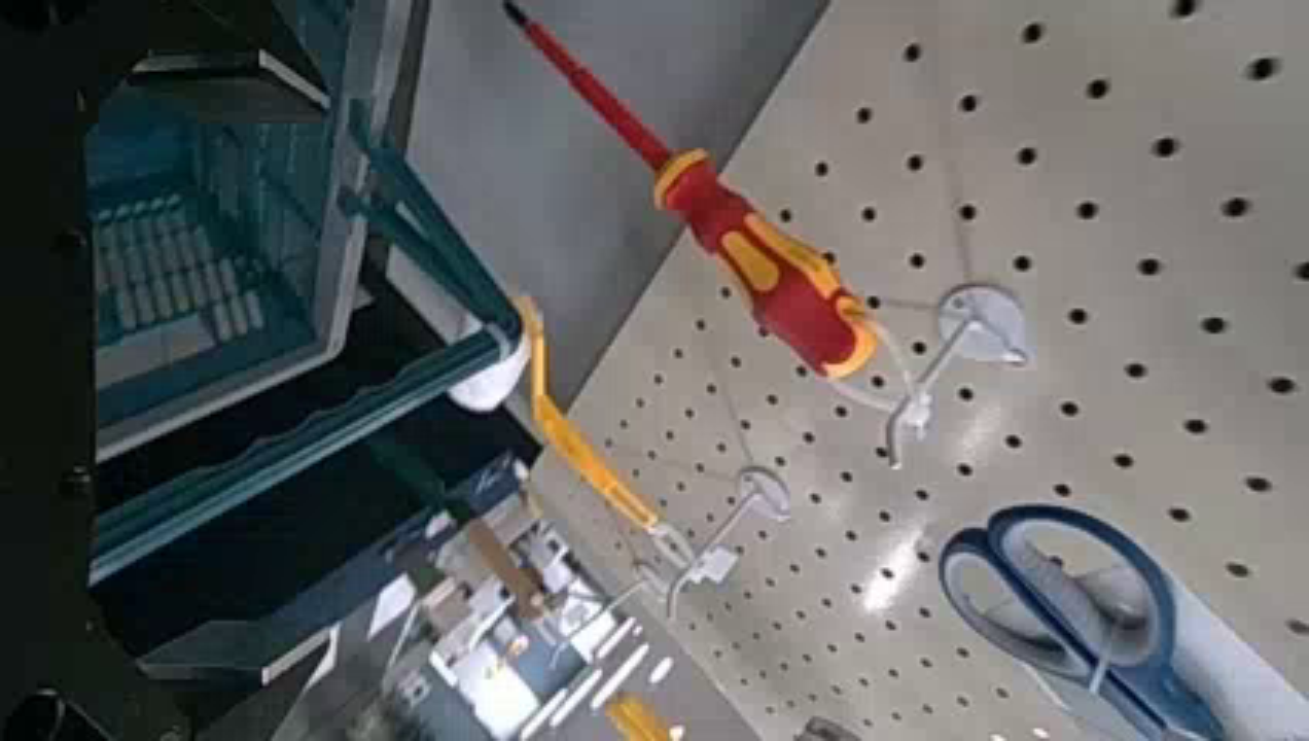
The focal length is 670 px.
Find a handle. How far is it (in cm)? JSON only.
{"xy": [807, 310], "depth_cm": 22.7}
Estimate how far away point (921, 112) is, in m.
0.257
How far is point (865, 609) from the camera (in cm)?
39.9
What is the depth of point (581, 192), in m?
0.440
